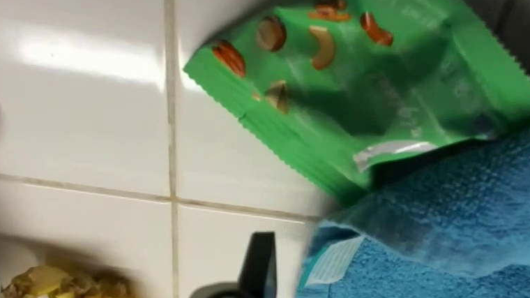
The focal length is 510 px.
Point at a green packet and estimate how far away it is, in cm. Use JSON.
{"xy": [366, 75], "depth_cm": 16.3}
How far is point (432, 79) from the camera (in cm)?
15.8
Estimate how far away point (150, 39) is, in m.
0.18
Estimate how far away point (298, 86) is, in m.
0.17
